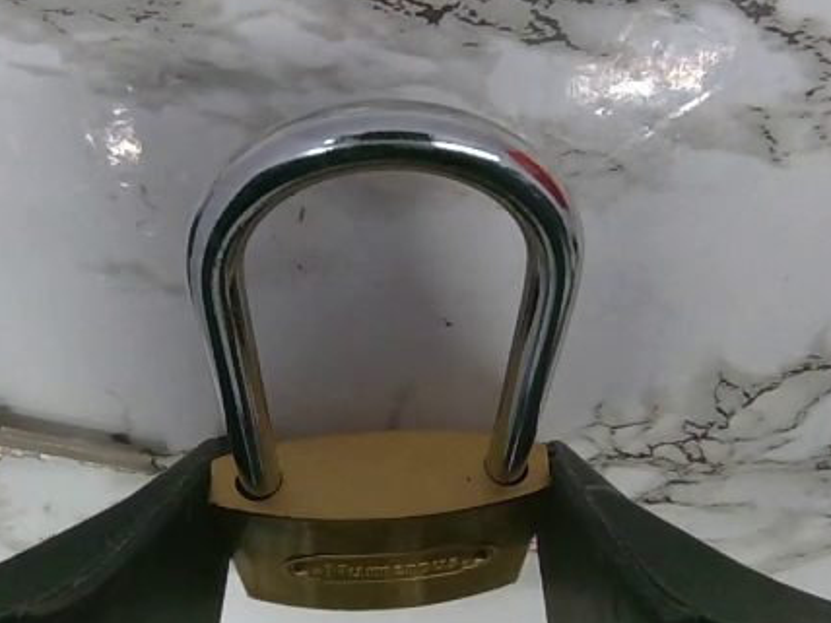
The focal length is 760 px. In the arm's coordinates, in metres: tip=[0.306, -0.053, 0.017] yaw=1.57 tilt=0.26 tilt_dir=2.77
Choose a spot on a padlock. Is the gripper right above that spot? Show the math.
Padlock: pixel (381, 556)
Where the gripper would land: (388, 456)
Gap right in the image: about -0.003 m
Gap up in the image: about 0.004 m
Image right, in the arm's axes = (cos(yaw), sin(yaw)) = (cos(1.57), sin(1.57)) = (0.001, 1.000)
Image up, in the arm's axes = (-sin(yaw), cos(yaw)) = (-1.000, 0.001)
Move = gap right * image right + gap up * image up = -0.003 * (0.001, 1.000) + 0.004 * (-1.000, 0.001) = (-0.004, -0.003) m
Target = tip + move = (0.306, -0.053) + (-0.004, -0.003) = (0.302, -0.056) m
Length of the move = sqrt((-0.004)^2 + (-0.003)^2) = 0.005 m
Lined up (within 0.02 m)? 0.005 < 0.02, so yes
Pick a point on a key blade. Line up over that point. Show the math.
Key blade: pixel (49, 445)
Where the gripper would land: (388, 456)
Gap right in the image: about -0.065 m
Gap up in the image: about 0.005 m
Image right, in the arm's axes = (cos(yaw), sin(yaw)) = (cos(1.57), sin(1.57)) = (0.001, 1.000)
Image up, in the arm's axes = (-sin(yaw), cos(yaw)) = (-1.000, 0.001)
Move = gap right * image right + gap up * image up = -0.065 * (0.001, 1.000) + 0.005 * (-1.000, 0.001) = (-0.005, -0.065) m
Target = tip + move = (0.306, -0.053) + (-0.005, -0.065) = (0.301, -0.118) m
Length of the move = sqrt((-0.005)^2 + (-0.065)^2) = 0.065 m
Lined up to begin with (within 0.02 m)? 0.065 >= 0.02, so no
